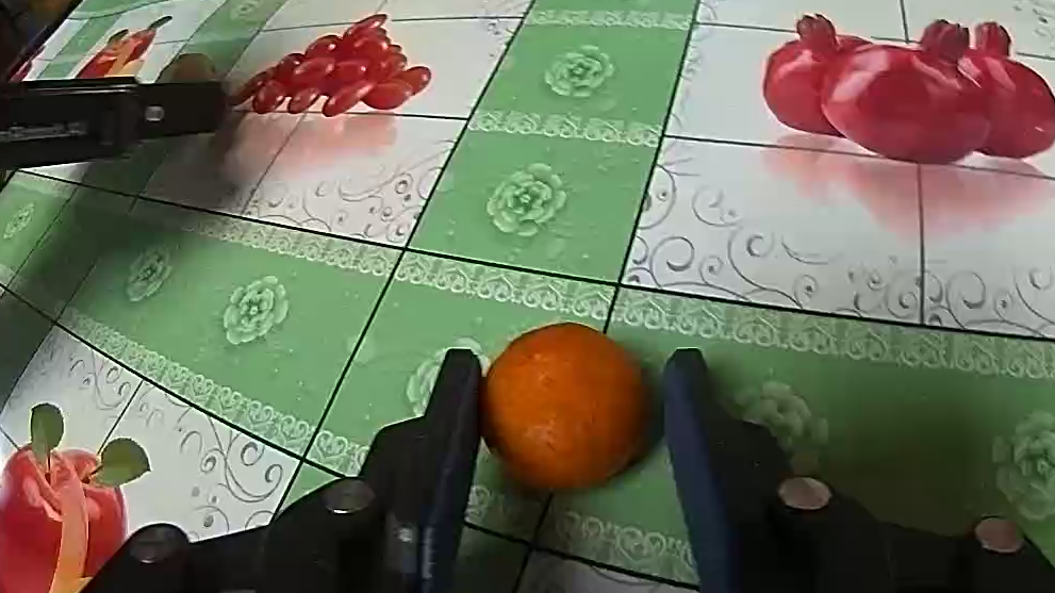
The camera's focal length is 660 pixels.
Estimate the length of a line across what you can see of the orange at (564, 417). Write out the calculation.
True size ≈ 3.0 cm
Endpoints: (560, 324), (568, 489)
Size in the image = sqrt((568 - 560)^2 + (489 - 324)^2) = 165 px
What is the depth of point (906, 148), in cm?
15.2
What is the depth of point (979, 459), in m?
0.102
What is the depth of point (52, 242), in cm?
22.0
